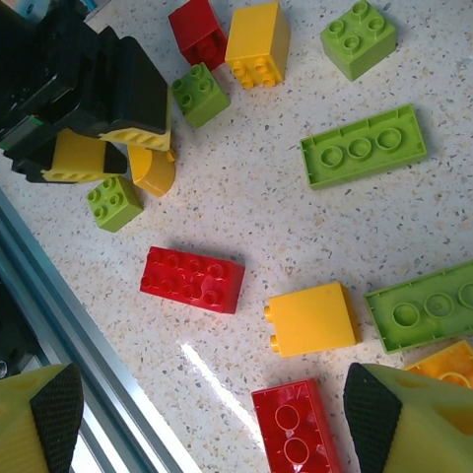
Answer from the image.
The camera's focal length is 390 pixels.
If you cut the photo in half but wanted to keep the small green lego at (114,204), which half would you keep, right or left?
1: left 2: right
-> 1: left
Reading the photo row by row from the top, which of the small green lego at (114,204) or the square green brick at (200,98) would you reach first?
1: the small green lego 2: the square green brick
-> 2: the square green brick
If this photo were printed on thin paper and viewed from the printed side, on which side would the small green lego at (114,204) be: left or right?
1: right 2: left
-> 2: left
